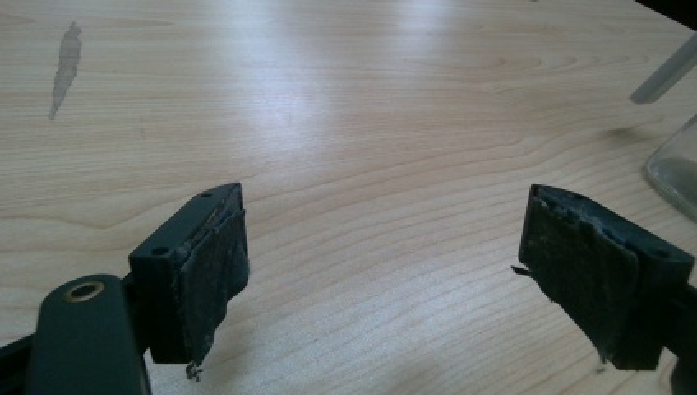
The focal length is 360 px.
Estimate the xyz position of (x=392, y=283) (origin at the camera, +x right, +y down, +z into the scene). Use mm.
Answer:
(16, 33, 135)

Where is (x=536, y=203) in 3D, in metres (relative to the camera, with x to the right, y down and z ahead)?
(0.047, 0.001, 0.089)

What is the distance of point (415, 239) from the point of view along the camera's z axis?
151 millimetres

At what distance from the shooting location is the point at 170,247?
0.064 m

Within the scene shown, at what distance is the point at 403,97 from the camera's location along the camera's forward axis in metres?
0.225

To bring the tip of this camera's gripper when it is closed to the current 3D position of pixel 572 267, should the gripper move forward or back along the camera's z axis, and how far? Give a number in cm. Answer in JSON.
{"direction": "back", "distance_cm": 3.5}

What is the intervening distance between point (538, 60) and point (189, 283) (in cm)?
34.5

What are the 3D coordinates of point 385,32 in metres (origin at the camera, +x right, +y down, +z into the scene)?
(0.030, -0.134, 0.287)

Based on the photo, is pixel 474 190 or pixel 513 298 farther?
pixel 474 190

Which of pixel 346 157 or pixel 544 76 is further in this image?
pixel 544 76

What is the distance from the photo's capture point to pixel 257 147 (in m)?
0.169

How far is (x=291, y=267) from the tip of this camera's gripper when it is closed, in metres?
0.040

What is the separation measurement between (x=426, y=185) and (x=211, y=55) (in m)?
0.150

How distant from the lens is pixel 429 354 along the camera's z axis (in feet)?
0.393

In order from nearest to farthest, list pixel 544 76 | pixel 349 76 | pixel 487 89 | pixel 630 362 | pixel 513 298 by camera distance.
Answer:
pixel 630 362 → pixel 513 298 → pixel 349 76 → pixel 487 89 → pixel 544 76

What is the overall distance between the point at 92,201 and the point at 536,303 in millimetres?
176

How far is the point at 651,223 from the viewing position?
192 millimetres

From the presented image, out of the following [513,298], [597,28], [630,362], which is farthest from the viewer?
[597,28]

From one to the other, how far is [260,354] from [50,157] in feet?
0.385

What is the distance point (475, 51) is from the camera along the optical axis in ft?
0.980

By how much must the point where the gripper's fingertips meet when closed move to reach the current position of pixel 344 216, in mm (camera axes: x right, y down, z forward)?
(-11, 0, 39)

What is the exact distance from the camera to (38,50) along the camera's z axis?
184 millimetres

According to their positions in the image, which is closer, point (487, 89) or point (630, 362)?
point (630, 362)

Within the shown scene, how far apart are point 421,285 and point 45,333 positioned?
11.2 cm

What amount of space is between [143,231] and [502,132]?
0.660 ft

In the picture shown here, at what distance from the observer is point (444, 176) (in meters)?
0.182

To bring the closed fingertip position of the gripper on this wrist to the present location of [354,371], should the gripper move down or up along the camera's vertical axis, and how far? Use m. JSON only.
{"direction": "down", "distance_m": 0.047}
